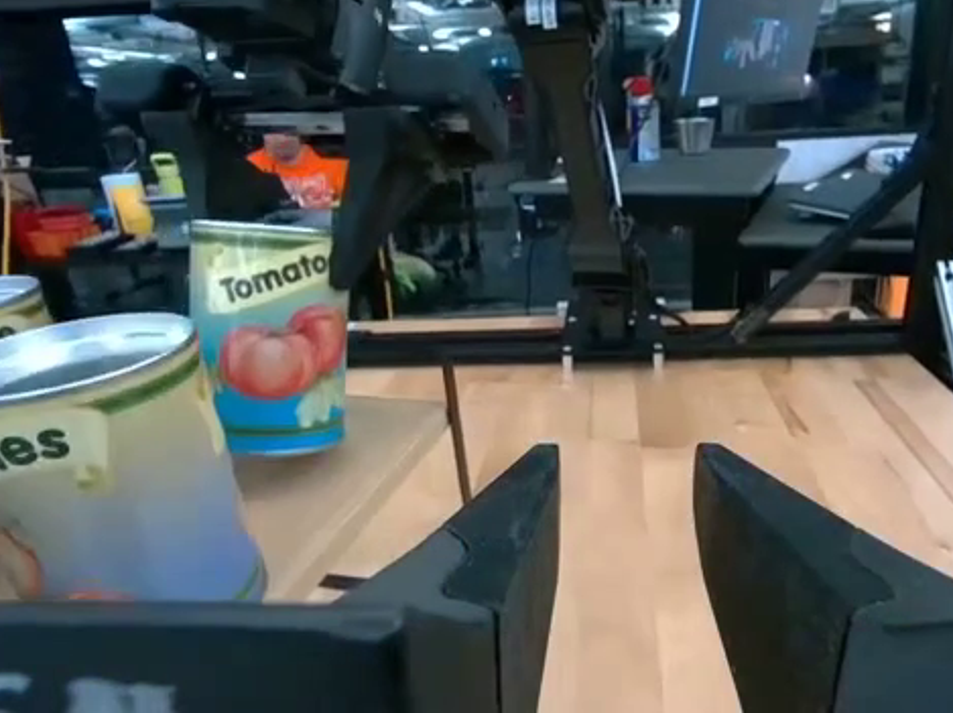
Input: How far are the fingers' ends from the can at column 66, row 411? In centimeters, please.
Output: 15.0 centimeters.
